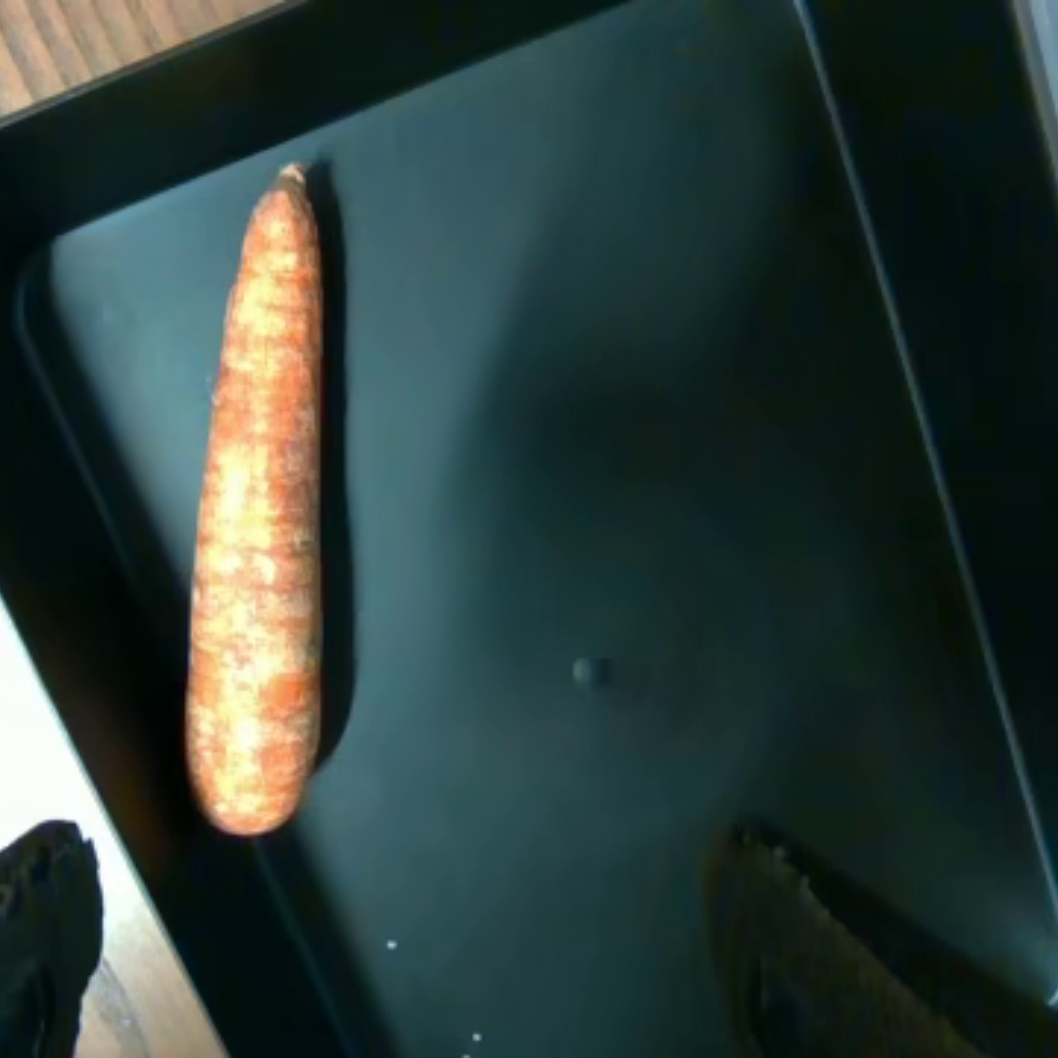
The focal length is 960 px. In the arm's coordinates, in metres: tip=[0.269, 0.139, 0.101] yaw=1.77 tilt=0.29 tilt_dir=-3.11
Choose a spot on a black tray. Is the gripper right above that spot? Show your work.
Black tray: pixel (636, 495)
Going straight down, the gripper lands at: (360, 601)
Gap right in the image ≈ 0.059 m
Gap up in the image ≈ 0.024 m
Image right, in the arm's axes = (cos(yaw), sin(yaw)) = (cos(1.77), sin(1.77)) = (-0.198, 0.980)
Image up, in the arm's axes = (-sin(yaw), cos(yaw)) = (-0.980, -0.198)
Move = gap right × image right + gap up × image up = 0.059 × (-0.198, 0.980) + 0.024 × (-0.980, -0.198) = (-0.035, 0.053) m
Goal = tip + move = (0.269, 0.139) + (-0.035, 0.053) = (0.234, 0.192) m
Distance to move = √((-0.035)² + 0.053²) = 0.064 m
Lined up (within 0.02 m)? 0.064 ≥ 0.02, so no
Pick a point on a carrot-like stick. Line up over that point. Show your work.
Carrot-like stick: pixel (251, 709)
Going straight down, the gripper lands at: (360, 601)
Gap right in the image ≈ -0.020 m
Gap up in the image ≈ -0.015 m
Image right, in the arm's axes = (cos(yaw), sin(yaw)) = (cos(1.77), sin(1.77)) = (-0.198, 0.980)
Image up, in the arm's axes = (-sin(yaw), cos(yaw)) = (-0.980, -0.198)
Move = gap right × image right + gap up × image up = -0.020 × (-0.198, 0.980) + (-0.015) × (-0.980, -0.198) = (0.019, -0.017) m
Goal = tip + move = (0.269, 0.139) + (0.019, -0.017) = (0.288, 0.122) m
Distance to move = √(0.019² + (-0.017)²) = 0.025 m
Lined up already (within 0.02 m)? 0.025 ≥ 0.02, so no
